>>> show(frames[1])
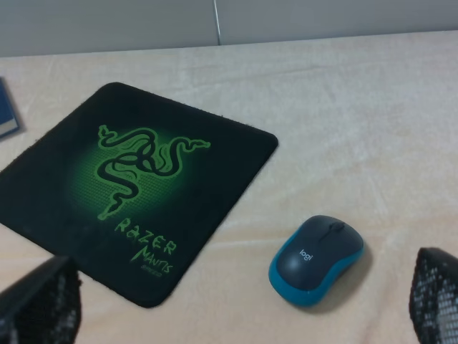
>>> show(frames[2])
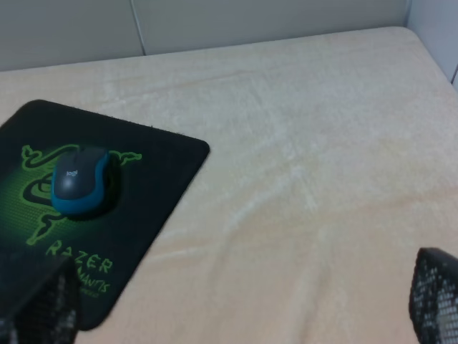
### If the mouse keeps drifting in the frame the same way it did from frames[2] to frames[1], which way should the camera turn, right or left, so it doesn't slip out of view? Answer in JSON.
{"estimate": "right"}

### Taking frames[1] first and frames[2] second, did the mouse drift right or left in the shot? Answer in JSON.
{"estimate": "left"}

